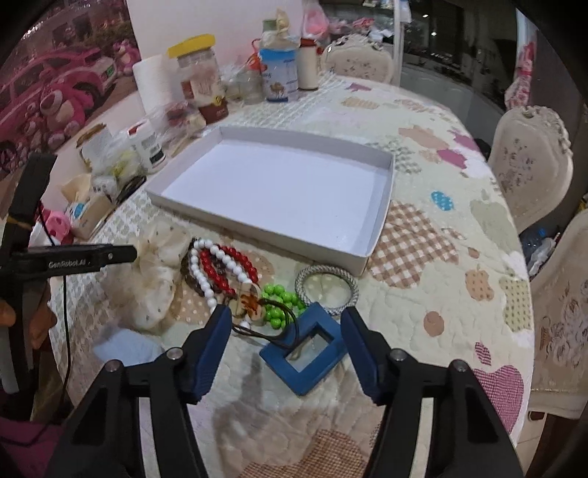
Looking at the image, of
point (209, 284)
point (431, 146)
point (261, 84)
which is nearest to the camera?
point (209, 284)

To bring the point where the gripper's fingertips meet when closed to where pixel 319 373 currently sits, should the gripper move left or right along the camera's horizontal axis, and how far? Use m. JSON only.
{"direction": "right", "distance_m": 0.024}

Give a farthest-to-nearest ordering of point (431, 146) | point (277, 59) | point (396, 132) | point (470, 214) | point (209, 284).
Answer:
point (277, 59) → point (396, 132) → point (431, 146) → point (470, 214) → point (209, 284)

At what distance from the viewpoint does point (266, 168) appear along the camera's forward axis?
33.3 cm

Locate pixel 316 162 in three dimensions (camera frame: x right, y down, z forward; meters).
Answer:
(0.051, -0.140, 0.333)

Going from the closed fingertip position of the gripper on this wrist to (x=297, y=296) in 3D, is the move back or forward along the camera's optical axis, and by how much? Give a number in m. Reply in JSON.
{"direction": "forward", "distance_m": 0.073}

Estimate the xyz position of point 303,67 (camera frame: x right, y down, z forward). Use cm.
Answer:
(6.2, -57.2, 52.6)

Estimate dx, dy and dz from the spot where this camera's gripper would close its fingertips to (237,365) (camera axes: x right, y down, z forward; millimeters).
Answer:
(-41, 63, 48)

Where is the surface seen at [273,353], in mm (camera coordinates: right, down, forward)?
(-8, 78, 159)

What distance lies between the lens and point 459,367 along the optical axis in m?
0.055

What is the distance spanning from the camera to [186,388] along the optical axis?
5.7cm

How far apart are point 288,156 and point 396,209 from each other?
192 millimetres

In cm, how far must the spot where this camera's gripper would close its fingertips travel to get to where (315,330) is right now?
6.7

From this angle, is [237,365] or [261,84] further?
[261,84]

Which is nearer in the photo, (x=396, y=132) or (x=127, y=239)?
(x=127, y=239)

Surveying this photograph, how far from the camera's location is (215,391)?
16.3 centimetres

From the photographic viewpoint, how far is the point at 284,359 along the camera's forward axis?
15.8 cm

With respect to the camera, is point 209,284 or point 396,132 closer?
point 209,284

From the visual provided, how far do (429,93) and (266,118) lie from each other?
311.3 centimetres

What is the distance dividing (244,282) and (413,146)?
16.17 inches

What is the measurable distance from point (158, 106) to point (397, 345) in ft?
2.015

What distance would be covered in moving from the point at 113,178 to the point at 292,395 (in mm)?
464

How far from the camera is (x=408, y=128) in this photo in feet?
1.358

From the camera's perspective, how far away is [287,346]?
15.9 centimetres

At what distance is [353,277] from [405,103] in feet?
2.238

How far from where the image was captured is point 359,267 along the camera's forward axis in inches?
8.01

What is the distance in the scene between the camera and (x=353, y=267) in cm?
20.7
